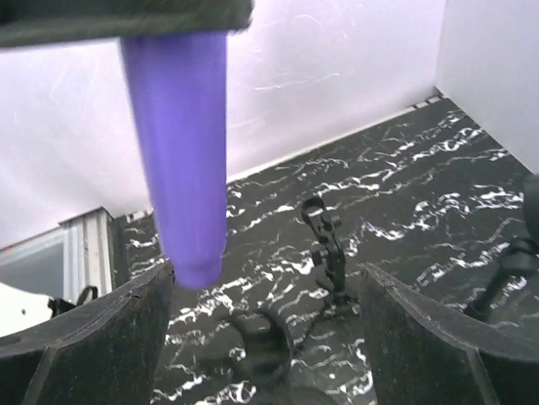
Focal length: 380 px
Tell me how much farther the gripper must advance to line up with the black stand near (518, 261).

7.5 centimeters

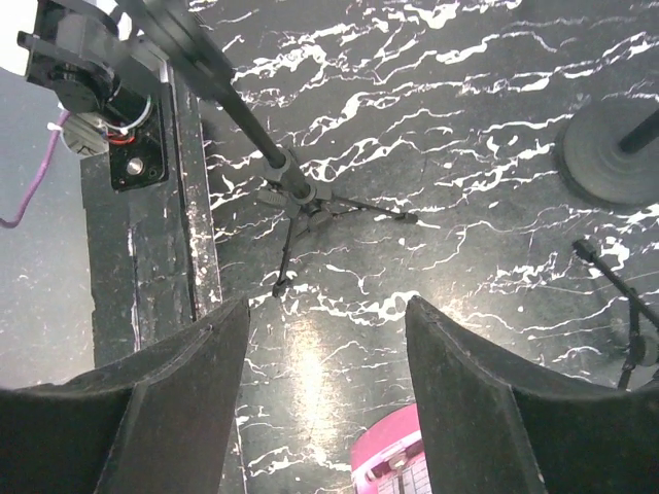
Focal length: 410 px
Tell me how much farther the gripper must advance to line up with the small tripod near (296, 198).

16.9 centimeters

